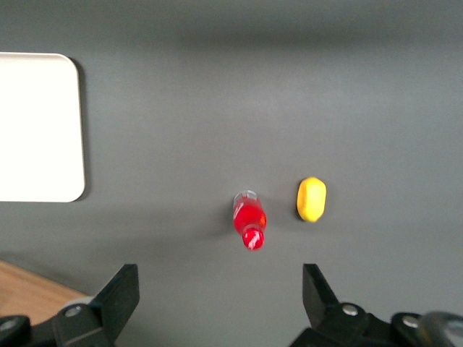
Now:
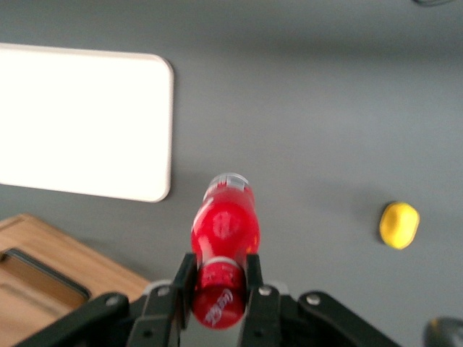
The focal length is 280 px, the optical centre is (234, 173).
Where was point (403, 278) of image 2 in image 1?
[327, 253]
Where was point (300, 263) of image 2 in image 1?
[227, 250]
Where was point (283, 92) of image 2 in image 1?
[188, 82]
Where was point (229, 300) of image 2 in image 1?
moved
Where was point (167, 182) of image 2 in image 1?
[84, 180]
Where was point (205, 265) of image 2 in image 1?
moved
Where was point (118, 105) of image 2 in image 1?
[25, 106]
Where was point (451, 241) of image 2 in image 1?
[363, 210]
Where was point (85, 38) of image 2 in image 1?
out of view
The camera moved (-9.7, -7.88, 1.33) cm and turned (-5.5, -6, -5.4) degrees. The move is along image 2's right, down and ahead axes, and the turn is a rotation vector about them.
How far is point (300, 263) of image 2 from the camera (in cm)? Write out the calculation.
Same point in image 1: (227, 250)
Lens distortion: small
With the camera's turn undone = (227, 250) rotated by (5.5, 6, 5.4) degrees = (250, 222)
Parallax in x = 250 - 300 = -50 px
Pixels from centre = 250 - 234 = 16 px
Depth = (focal length * move right - pixels from centre * move ahead) / parallax = (280 * (-9.7) - 16 * 1.33) / (-50) = (-2716 - 21.28) / (-50) = -2737.28 / (-50) = 54.7 cm
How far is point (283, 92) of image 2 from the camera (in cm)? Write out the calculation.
Same point in image 1: (188, 82)
Lens distortion: small
With the camera's turn undone = (188, 82) rotated by (5.5, 6, 5.4) degrees = (227, 50)
Parallax in x = 227 - 283 = -56 px
Pixels from centre = 227 - 234 = -7 px
Depth = (focal length * move right - pixels from centre * move ahead) / parallax = (280 * (-9.7) - (-7) * 1.33) / (-56) = (-2716 - (-9.31)) / (-56) = -2706.69 / (-56) = 48.3 cm
